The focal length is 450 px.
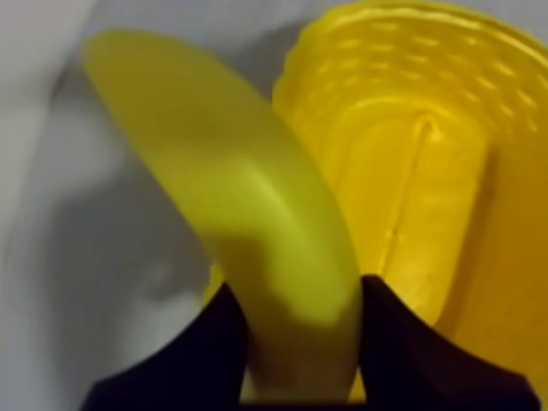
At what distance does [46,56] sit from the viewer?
0.33 meters

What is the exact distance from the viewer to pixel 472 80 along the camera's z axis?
0.26 meters

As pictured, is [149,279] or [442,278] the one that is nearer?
[442,278]

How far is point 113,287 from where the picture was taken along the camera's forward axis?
32.5 cm

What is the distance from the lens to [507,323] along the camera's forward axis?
244mm

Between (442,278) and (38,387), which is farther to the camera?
(38,387)

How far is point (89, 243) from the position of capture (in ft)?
1.09

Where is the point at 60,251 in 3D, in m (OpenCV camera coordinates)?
(-0.176, 0.038, 0.333)

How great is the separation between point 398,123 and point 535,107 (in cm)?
10.1

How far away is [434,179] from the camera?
0.984 ft

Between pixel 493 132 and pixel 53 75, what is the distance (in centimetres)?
35.9

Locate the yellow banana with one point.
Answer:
(230, 208)

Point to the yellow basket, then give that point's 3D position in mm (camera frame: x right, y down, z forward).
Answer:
(483,162), at (150, -31, 295)

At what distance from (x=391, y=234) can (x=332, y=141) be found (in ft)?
0.25

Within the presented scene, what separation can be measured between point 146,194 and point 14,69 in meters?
0.17

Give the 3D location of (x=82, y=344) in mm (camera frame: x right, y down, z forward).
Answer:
(-156, 112, 323)

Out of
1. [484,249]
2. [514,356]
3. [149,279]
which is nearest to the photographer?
[514,356]

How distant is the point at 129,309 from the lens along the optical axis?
0.32 m

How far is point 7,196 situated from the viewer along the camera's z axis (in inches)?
13.27
